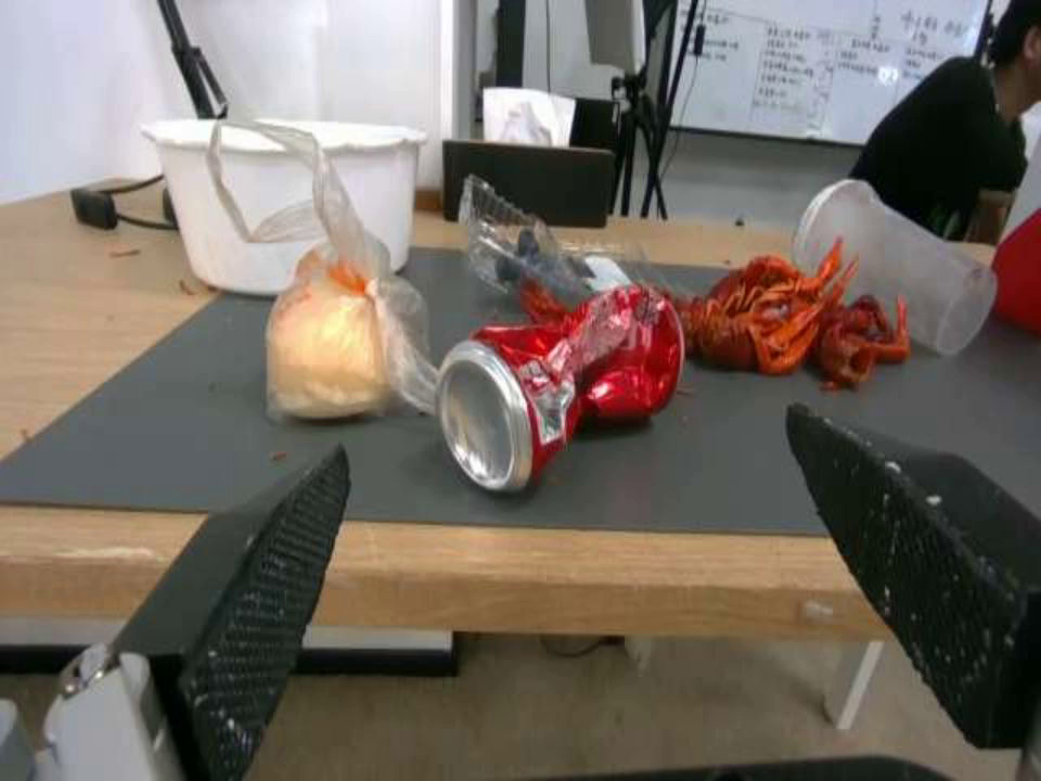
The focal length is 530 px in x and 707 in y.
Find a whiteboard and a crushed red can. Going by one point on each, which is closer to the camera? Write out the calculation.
Whiteboard: pixel (808, 68), depth ≈ 236.2 cm
Crushed red can: pixel (518, 386), depth ≈ 21.9 cm
Comparison: 21.9 < 236.2
Closer to the camera: crushed red can
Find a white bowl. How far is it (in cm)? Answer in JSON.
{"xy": [374, 158], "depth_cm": 40.0}
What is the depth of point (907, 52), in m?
2.35
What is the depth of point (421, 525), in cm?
22.9
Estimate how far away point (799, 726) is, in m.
1.14
